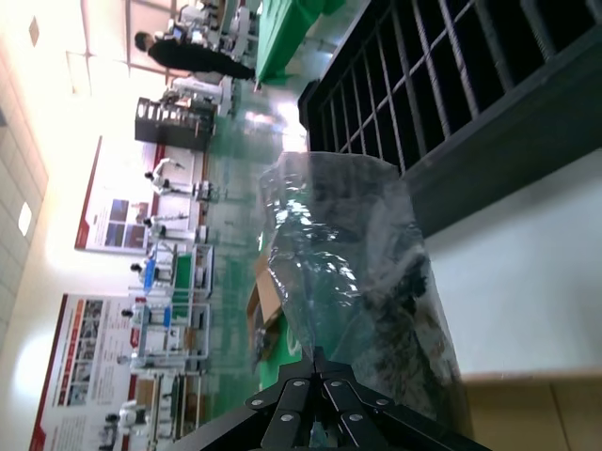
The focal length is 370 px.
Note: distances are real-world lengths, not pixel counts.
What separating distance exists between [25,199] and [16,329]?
231.3 centimetres

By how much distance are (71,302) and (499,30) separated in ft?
26.263

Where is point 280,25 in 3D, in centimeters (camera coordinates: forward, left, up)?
(163.0, 7.8, 88.0)

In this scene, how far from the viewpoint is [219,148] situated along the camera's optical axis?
7.451 m

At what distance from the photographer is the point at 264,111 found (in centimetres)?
462.3

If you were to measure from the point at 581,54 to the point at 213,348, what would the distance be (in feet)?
20.394

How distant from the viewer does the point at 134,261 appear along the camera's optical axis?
7.344 meters

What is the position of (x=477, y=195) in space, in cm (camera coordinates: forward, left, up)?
(46.1, -22.4, 3.5)

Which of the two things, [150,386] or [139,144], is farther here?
[139,144]

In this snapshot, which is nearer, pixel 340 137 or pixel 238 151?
pixel 340 137

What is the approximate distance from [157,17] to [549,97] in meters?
7.811

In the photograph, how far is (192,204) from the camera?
305.02 inches

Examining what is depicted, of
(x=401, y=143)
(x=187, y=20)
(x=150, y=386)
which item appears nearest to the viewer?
(x=401, y=143)

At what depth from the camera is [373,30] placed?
1.893 ft

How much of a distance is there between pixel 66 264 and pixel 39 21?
4.331 meters

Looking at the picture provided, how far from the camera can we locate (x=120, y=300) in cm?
705.5

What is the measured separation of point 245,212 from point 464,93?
15.289 feet

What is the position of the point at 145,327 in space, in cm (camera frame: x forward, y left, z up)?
(620.8, 258.8, -175.5)

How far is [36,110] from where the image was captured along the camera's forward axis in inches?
258.98

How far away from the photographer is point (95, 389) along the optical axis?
21.345ft

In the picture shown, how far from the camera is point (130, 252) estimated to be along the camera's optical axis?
7.373 metres

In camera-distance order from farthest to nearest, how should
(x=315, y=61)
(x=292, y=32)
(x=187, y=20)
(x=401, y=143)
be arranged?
(x=187, y=20), (x=315, y=61), (x=292, y=32), (x=401, y=143)

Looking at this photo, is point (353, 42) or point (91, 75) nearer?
point (353, 42)
